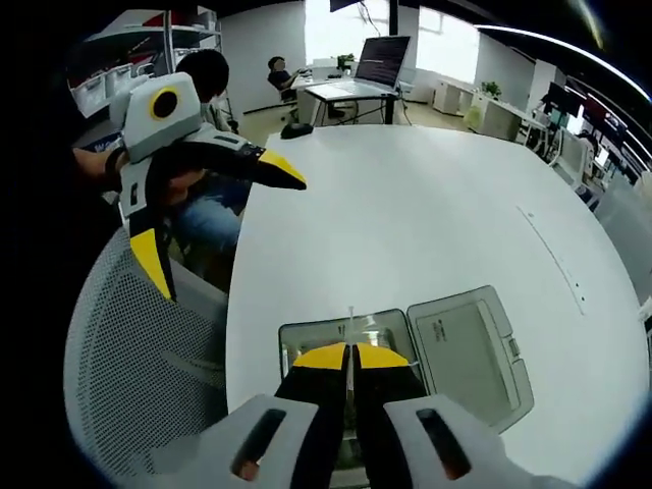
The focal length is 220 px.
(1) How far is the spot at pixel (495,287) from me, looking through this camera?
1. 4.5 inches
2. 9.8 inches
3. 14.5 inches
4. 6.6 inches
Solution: 2
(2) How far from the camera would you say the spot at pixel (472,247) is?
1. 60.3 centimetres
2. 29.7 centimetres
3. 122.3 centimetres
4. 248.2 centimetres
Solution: 2
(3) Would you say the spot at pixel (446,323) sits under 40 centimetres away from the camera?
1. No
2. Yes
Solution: 2
